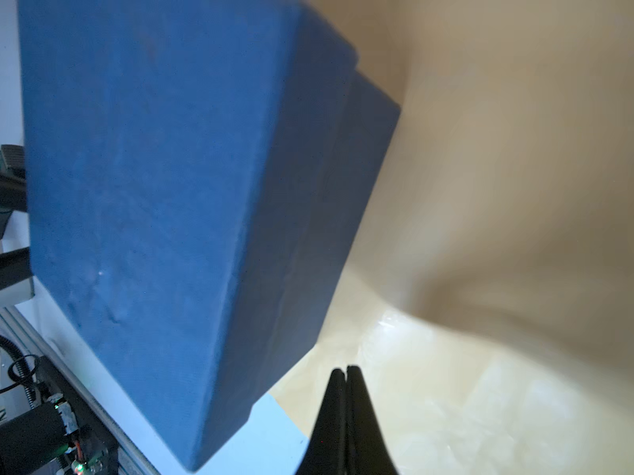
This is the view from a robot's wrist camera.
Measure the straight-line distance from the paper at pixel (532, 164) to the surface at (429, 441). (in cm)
The 3D distance between the paper at pixel (532, 164) and the surface at (429, 441) comes to 12.5cm.
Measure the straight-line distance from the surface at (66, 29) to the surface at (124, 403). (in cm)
The 3D distance between the surface at (66, 29) and the surface at (124, 403) comes to 34.6cm.
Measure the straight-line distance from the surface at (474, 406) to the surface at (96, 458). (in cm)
The 3D distance between the surface at (474, 406) and the surface at (96, 458) comes to 44.1cm.
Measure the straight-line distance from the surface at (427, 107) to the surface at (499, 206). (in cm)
The 3D distance between the surface at (427, 107) and the surface at (499, 206) comes to 4.6cm.
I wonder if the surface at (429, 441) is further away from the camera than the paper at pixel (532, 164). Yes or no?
Yes.
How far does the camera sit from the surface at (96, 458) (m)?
Along the camera's viewing axis, the surface at (96, 458) is 0.350m out.
